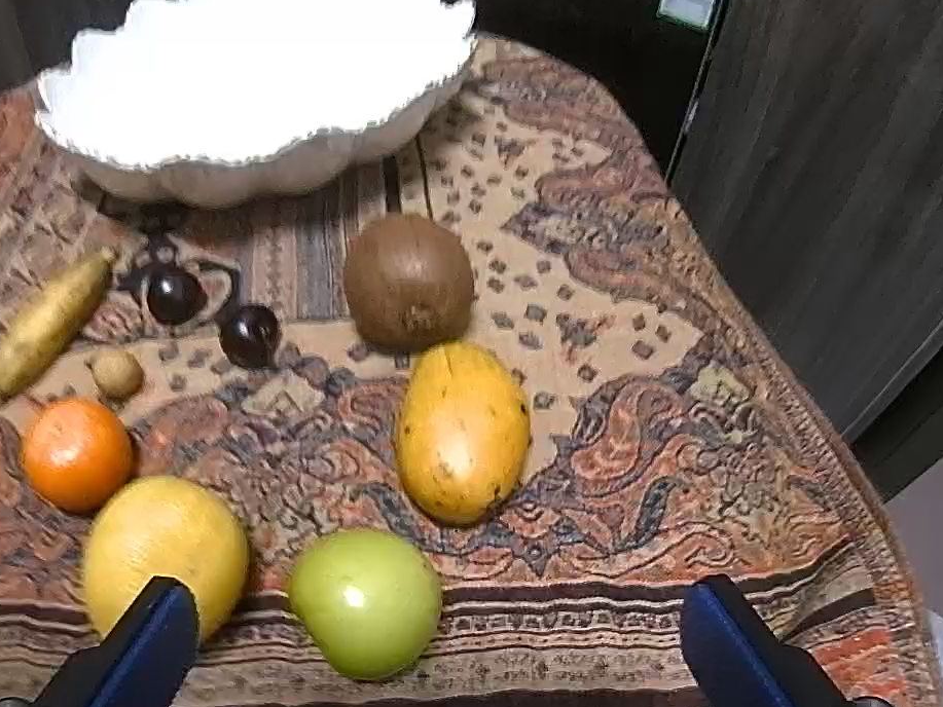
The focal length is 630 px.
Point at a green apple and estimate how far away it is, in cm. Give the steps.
Location: (365, 601)
Opposite edges: (325, 535), (415, 665)
Size in pixels = √((415 − 325)² + (665 − 535)²) = 158 px
True size ≈ 4.9 cm
Distance from the camera = focal length × true size / size in pixels = 630 × 4.9 / 158 = 19.5 cm
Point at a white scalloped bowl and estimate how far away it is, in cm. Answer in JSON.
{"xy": [255, 75], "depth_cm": 41.4}
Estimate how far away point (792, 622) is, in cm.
21.5
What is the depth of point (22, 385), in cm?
26.0
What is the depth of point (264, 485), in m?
0.24
